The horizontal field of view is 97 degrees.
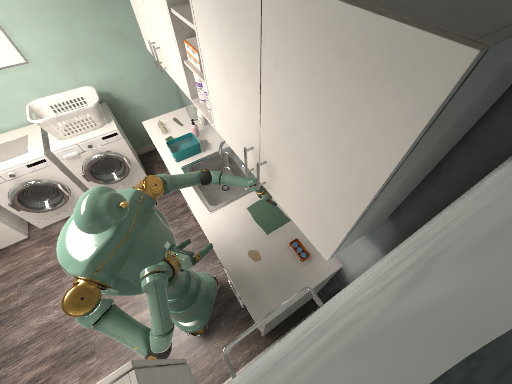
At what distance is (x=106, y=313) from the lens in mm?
758

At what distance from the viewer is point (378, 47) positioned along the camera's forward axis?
344 millimetres

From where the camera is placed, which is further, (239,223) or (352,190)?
(239,223)

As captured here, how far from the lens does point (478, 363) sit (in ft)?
0.634

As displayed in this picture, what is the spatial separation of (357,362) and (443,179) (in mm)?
844

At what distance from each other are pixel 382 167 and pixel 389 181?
1.80 inches

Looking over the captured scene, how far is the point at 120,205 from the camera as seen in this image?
738 millimetres

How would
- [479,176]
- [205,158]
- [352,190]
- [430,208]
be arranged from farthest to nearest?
[205,158], [430,208], [479,176], [352,190]

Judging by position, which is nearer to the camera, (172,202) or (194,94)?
(194,94)

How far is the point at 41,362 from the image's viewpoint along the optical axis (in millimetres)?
1857

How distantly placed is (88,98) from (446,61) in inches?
114.64

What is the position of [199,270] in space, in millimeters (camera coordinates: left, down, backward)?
(569, 791, -2287)

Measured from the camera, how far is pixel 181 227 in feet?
8.436

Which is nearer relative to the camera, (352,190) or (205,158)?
(352,190)

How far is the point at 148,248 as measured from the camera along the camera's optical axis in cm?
96.1

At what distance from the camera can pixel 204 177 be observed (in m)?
1.236

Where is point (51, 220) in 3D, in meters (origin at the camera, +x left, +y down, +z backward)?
(2.304, 0.321, -2.557)

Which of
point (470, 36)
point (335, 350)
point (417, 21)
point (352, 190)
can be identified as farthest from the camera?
point (352, 190)

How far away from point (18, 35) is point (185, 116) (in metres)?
1.433

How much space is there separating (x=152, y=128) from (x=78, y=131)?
714 mm

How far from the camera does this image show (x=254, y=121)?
2.643 ft

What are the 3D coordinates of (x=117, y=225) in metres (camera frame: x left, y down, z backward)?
(0.503, 0.122, -0.824)

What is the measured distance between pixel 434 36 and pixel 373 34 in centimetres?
8.6
